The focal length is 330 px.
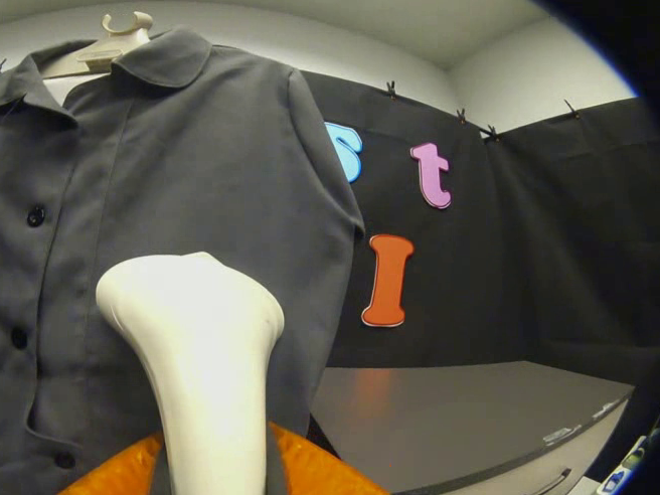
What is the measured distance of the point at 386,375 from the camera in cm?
43.8

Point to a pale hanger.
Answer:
[112,45]

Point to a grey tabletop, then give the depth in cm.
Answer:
[454, 418], 28.4 cm

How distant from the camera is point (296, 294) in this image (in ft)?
0.70

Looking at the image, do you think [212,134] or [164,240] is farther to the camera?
[212,134]

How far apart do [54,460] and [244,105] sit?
1.189 feet

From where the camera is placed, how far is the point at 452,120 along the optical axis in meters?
1.39

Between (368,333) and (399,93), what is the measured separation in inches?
46.00

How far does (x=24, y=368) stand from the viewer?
0.426ft

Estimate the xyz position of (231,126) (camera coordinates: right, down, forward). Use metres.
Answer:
(-0.072, -0.117, 0.249)

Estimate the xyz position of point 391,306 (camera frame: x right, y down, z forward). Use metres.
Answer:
(0.215, 0.215, 1.087)

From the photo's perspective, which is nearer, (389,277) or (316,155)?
(316,155)

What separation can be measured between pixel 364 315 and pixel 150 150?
931 mm

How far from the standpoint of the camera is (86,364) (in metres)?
0.15

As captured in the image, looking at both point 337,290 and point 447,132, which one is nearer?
point 337,290

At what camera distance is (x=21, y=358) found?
0.13 metres

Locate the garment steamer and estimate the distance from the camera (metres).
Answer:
[202,362], 0.107 metres

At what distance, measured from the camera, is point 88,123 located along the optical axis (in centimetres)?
19.7

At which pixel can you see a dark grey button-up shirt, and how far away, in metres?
[132, 221], 0.193 metres

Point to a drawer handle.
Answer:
[542, 488]

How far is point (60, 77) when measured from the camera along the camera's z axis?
213mm

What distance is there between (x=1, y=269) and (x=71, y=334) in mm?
80
